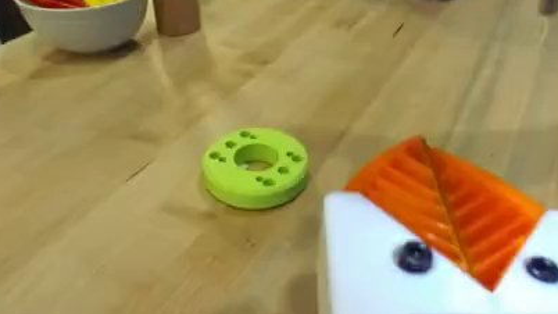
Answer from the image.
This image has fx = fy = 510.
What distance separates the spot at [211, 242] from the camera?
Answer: 0.380 metres.
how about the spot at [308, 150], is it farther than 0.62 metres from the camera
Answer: No.
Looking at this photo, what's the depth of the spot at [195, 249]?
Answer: 0.375 metres.
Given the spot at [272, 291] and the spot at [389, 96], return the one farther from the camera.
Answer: The spot at [389, 96].
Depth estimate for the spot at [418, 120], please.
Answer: 0.501 metres.
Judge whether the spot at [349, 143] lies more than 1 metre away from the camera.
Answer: No.
